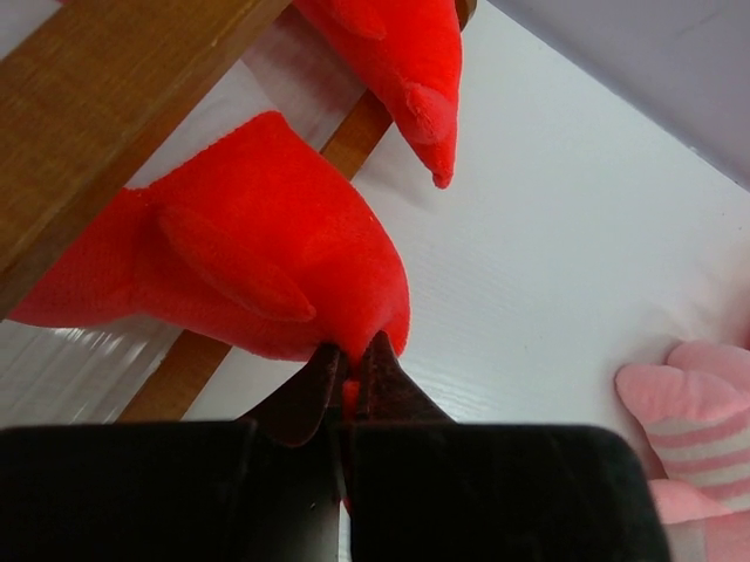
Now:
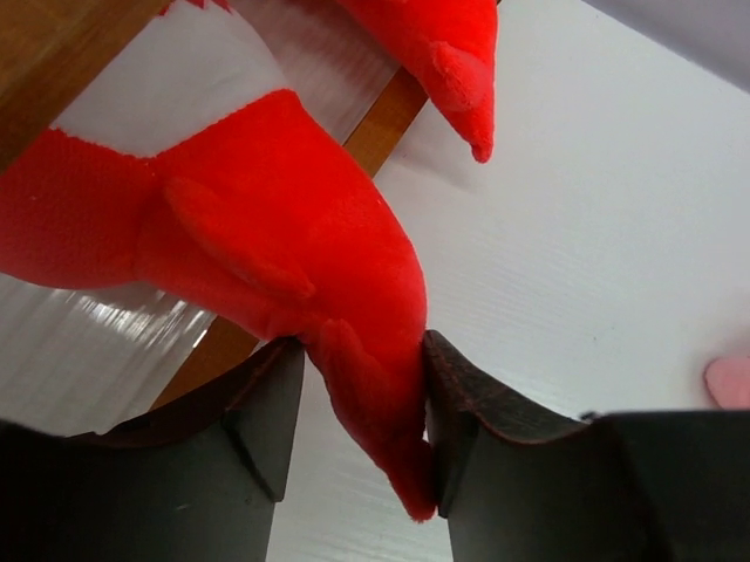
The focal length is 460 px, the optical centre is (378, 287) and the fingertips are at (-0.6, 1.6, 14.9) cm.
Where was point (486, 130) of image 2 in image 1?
[448, 161]
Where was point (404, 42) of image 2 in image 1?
[376, 72]
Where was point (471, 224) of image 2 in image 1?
[427, 242]
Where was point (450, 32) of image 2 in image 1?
[420, 69]
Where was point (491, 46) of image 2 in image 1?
[456, 83]
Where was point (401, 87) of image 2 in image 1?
[368, 110]
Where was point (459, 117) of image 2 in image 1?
[425, 149]
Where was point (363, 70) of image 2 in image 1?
[330, 87]
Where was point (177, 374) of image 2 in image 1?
[135, 401]
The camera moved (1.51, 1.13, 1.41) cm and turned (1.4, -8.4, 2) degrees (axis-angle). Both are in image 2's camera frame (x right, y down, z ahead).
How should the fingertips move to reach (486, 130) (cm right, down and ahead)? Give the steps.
Same point in image 1: (448, 161)
Lens distortion: small
Without the rotation = (448, 161) rotated by (-1.4, 8.4, -2) degrees = (514, 165)
Parallax in y = 165 - 130 = 35 px
Pixels from centre = 165 - 287 = -122 px
Depth = (focal length * move down - pixels from centre * move ahead) / parallax = (460 * 1.13 - (-122) * 1.41) / 35 = (519.8 - (-172.02)) / 35 = 691.82 / 35 = 19.8 cm
Right of the camera = (x - centre x) * depth / focal length = (486 - 378) * 19.8 / 460 = 4.6 cm
Down from the camera = (y - centre y) * depth / focal length = (130 - 287) * 19.8 / 460 = -6.8 cm
From the fingertips = (right, down, depth) - fingertips = (4.6, -6.8, 19.8) - (-0.6, 1.6, 14.9) = (5.2, -8.4, 4.9) cm
Between the fingers? no
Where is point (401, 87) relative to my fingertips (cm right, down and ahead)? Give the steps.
Same point in image 1: (368, 110)
Lens distortion: small
Without the rotation = (368, 110) rotated by (-1.4, 8.4, -2) degrees = (430, 121)
Parallax in y = 121 - 87 = 34 px
Pixels from centre = 121 - 287 = -166 px
Depth = (focal length * move down - pixels from centre * move ahead) / parallax = (460 * 1.13 - (-166) * 1.41) / 34 = (519.8 - (-234.06)) / 34 = 753.86 / 34 = 22.2 cm
Right of the camera = (x - centre x) * depth / focal length = (401 - 378) * 22.2 / 460 = 1.1 cm
Down from the camera = (y - centre y) * depth / focal length = (87 - 287) * 22.2 / 460 = -9.7 cm
From the fingertips = (right, down, depth) - fingertips = (1.1, -9.7, 22.2) - (-0.6, 1.6, 14.9) = (1.7, -11.3, 7.3) cm
Between the fingers? no
